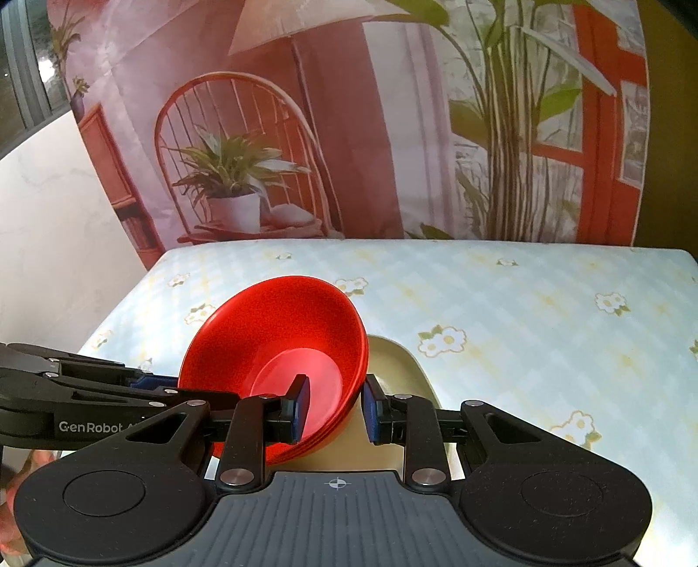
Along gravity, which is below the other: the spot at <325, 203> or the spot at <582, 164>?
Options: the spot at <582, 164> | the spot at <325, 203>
the spot at <325, 203>

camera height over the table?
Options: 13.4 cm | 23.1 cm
23.1 cm

